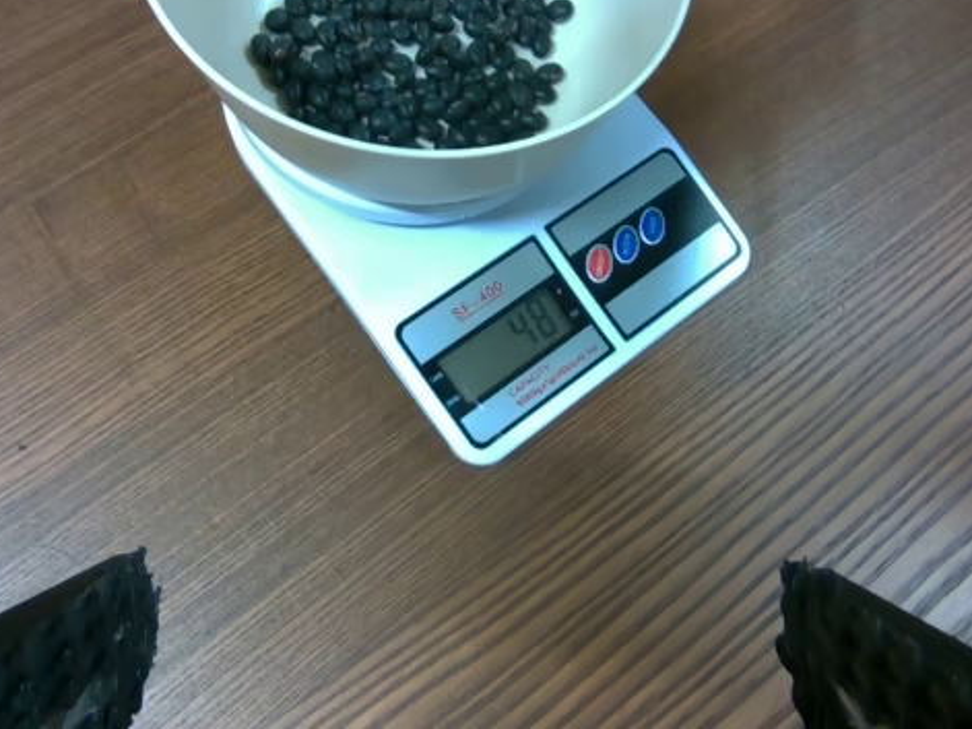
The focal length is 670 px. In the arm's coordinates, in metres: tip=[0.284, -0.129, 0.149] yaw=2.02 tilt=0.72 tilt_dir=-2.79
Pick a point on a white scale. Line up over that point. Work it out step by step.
White scale: pixel (510, 298)
Going straight down, the gripper lands at: (443, 560)
Offset right in the image: about 0.022 m
Offset up in the image: about 0.097 m
Image right, in the arm's axes = (cos(yaw), sin(yaw)) = (cos(2.02), sin(2.02)) = (-0.434, 0.901)
Image up, in the arm's axes = (-sin(yaw), cos(yaw)) = (-0.901, -0.434)
Move = offset right * image right + offset up * image up = 0.022 * (-0.434, 0.901) + 0.097 * (-0.901, -0.434) = (-0.097, -0.022) m
Goal = tip + move = (0.284, -0.129) + (-0.097, -0.022) = (0.187, -0.151) m
Distance to move = sqrt((-0.097)^2 + (-0.022)^2) = 0.099 m
Lined up to begin with (within 0.02 m)? 0.099 >= 0.02, so no
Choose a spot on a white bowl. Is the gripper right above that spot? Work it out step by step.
White bowl: pixel (616, 38)
Going straight down, the gripper lands at: (443, 560)
Offset right in the image: about 0.055 m
Offset up in the image: about 0.180 m
Image right, in the arm's axes = (cos(yaw), sin(yaw)) = (cos(2.02), sin(2.02)) = (-0.434, 0.901)
Image up, in the arm's axes = (-sin(yaw), cos(yaw)) = (-0.901, -0.434)
Move = offset right * image right + offset up * image up = 0.055 * (-0.434, 0.901) + 0.180 * (-0.901, -0.434) = (-0.186, -0.029) m
Goal = tip + move = (0.284, -0.129) + (-0.186, -0.029) = (0.098, -0.158) m
Distance to move = sqrt((-0.186)^2 + (-0.029)^2) = 0.188 m
Lined up (within 0.02 m)? 0.188 >= 0.02, so no
